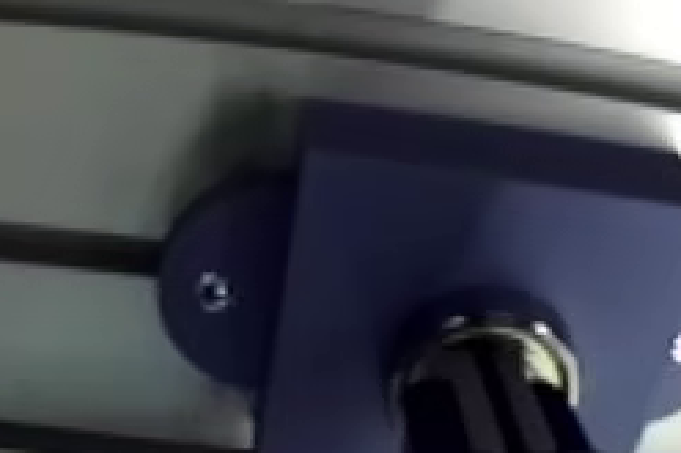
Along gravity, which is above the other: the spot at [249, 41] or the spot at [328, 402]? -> The spot at [328, 402]
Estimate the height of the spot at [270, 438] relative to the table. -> 2.5 cm
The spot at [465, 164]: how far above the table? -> 2.1 cm
